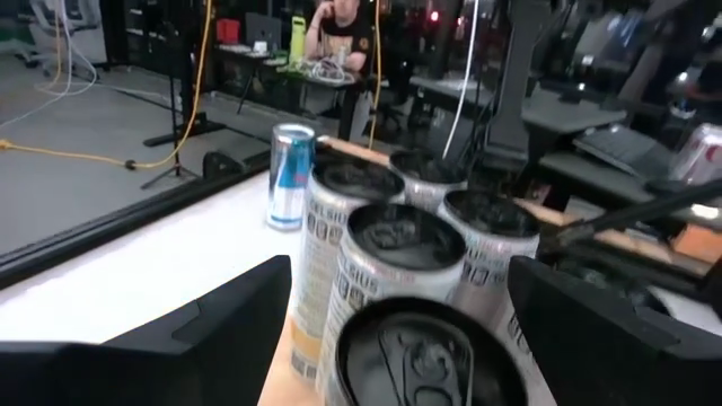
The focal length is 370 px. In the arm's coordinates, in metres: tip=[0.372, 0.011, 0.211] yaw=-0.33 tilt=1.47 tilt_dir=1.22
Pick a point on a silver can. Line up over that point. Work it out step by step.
Silver can: at (350, 184)
Going straight down, the gripper lands at: (374, 348)
Gap right in the picture: about -0.015 m
Gap up in the picture: about 0.090 m
Picture right, in the arm's axes = (cos(yaw), sin(yaw)) = (cos(-0.33), sin(-0.33)) = (0.946, -0.324)
Picture up, in the arm's axes = (-sin(yaw), cos(yaw)) = (0.324, 0.946)
Move = gap right * picture right + gap up * picture up = -0.015 * (0.946, -0.324) + 0.090 * (0.324, 0.946) = (0.015, 0.090) m
Target = tip + move = (0.372, 0.011) + (0.015, 0.090) = (0.387, 0.101) m
Distance to move = sqrt(0.015^2 + 0.090^2) = 0.091 m
Lined up already (within 0.02 m)? 0.091 >= 0.02, so no
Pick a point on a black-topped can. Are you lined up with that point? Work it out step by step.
Black-topped can: at (432, 178)
Going straight down, the gripper lands at: (374, 348)
Gap right in the picture: about 0.035 m
Gap up in the picture: about 0.120 m
Picture right, in the arm's axes = (cos(yaw), sin(yaw)) = (cos(-0.33), sin(-0.33)) = (0.946, -0.324)
Picture up, in the arm's axes = (-sin(yaw), cos(yaw)) = (0.324, 0.946)
Move = gap right * picture right + gap up * picture up = 0.035 * (0.946, -0.324) + 0.120 * (0.324, 0.946) = (0.072, 0.102) m
Target = tip + move = (0.372, 0.011) + (0.072, 0.102) = (0.444, 0.113) m
Distance to move = sqrt(0.072^2 + 0.102^2) = 0.125 m
Lined up (within 0.02 m)? 0.125 >= 0.02, so no
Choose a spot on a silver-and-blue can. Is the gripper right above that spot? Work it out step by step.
Silver-and-blue can: at (295, 135)
Going straight down, the gripper lands at: (374, 348)
Gap right in the picture: about -0.082 m
Gap up in the picture: about 0.354 m
Picture right, in the arm's axes = (cos(yaw), sin(yaw)) = (cos(-0.33), sin(-0.33)) = (0.946, -0.324)
Picture up, in the arm's axes = (-sin(yaw), cos(yaw)) = (0.324, 0.946)
Move = gap right * picture right + gap up * picture up = -0.082 * (0.946, -0.324) + 0.354 * (0.324, 0.946) = (0.037, 0.361) m
Target = tip + move = (0.372, 0.011) + (0.037, 0.361) = (0.409, 0.372) m
Distance to move = sqrt(0.037^2 + 0.361^2) = 0.363 m
Lined up (within 0.02 m)? 0.363 >= 0.02, so no
